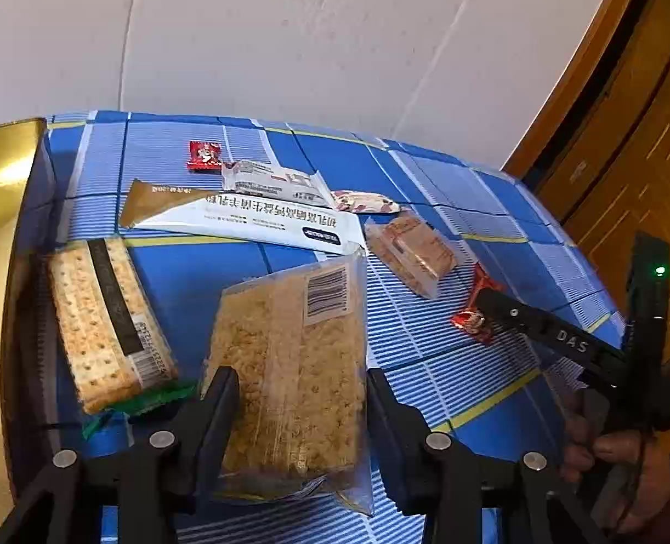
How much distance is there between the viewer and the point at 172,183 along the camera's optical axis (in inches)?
8.72

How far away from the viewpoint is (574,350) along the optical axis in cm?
15.9

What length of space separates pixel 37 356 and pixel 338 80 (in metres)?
0.422

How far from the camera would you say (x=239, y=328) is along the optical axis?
135 millimetres

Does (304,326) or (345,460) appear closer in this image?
(345,460)

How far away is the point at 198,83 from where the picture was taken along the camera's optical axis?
0.310m

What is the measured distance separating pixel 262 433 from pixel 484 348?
0.197 m

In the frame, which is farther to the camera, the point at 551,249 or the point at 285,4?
the point at 551,249

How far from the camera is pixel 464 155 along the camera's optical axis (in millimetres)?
614

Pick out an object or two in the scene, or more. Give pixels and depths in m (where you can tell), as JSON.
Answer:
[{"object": "wooden door", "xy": [658, 134]}, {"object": "white wrapper", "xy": [274, 180], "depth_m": 0.243}, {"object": "flowered wrapper", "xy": [365, 201], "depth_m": 0.279}, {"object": "clear biscuit pack", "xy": [411, 252]}, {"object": "small red packet", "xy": [203, 155], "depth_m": 0.246}, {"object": "cracker pack", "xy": [103, 326], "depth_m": 0.117}]

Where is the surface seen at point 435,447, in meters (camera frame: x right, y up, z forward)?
(0.025, -0.042, 0.071)

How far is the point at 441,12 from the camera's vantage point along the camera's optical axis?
345 mm

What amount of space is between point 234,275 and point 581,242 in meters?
1.573

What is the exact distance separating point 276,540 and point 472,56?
1.981 feet

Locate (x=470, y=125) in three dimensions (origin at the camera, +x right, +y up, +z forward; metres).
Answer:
(0.256, 0.271, 0.550)

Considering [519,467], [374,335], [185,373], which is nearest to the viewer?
[519,467]

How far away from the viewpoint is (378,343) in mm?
204

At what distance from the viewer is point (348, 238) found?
0.251 meters
